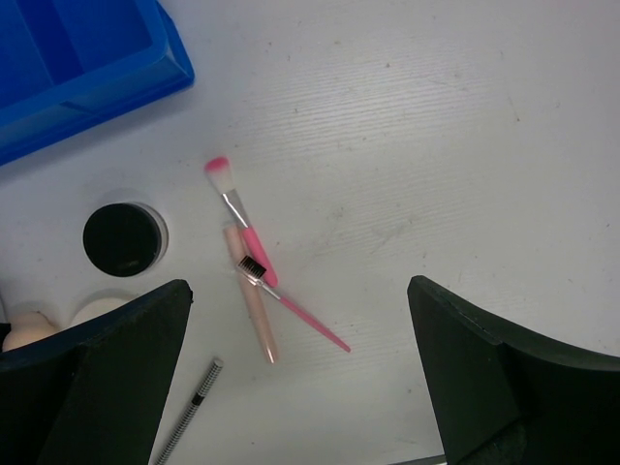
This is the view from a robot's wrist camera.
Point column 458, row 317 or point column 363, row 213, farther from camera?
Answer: Point column 363, row 213 lies farther out.
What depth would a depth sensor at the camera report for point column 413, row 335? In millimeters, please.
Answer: The depth is 357 millimeters.
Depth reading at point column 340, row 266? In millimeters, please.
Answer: Close to 346 millimeters.
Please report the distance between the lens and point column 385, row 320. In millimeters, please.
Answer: The camera is 354 millimeters from point column 385, row 320.
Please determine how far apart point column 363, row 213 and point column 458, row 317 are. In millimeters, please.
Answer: It's about 245 millimeters.
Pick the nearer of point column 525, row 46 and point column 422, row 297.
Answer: Point column 422, row 297, by the look of it.
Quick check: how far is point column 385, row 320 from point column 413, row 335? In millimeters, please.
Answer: Estimated: 31 millimeters.
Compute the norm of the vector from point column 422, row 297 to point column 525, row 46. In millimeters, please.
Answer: The distance is about 304 millimeters.
